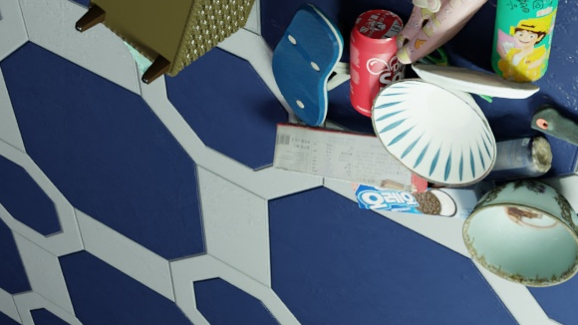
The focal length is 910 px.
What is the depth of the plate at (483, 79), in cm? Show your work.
Opposite edges: (412, 67), (538, 89)
Actual size across the line of sight ≈ 15.6 cm
Size in the image = √((538 - 412)² + (89 - 67)²) = 128 px
Depth = focal length · actual size / size in the image = 910 · 15.6 / 128 = 110.9 cm
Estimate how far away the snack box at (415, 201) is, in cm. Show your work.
Opposite edges: (355, 189), (493, 187)
Actual size across the line of sight ≈ 20.4 cm
Size in the image = √((493 - 355)² + (189 - 187)²) = 138 px
Depth = focal length · actual size / size in the image = 910 · 20.4 / 138 = 134.5 cm
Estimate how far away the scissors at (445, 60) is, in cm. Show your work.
Opposite edges: (423, 57), (493, 100)
Actual size across the line of sight ≈ 10.9 cm
Size in the image = √((493 - 423)² + (100 - 57)²) = 82 px
Depth = focal length · actual size / size in the image = 910 · 10.9 / 82 = 121.0 cm
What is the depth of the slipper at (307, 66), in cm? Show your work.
Opposite edges: (318, 9), (292, 113)
Actual size across the line of sight ≈ 15.1 cm
Size in the image = √((318 - 292)² + (113 - 9)²) = 107 px
Depth = focal length · actual size / size in the image = 910 · 15.1 / 107 = 128.4 cm
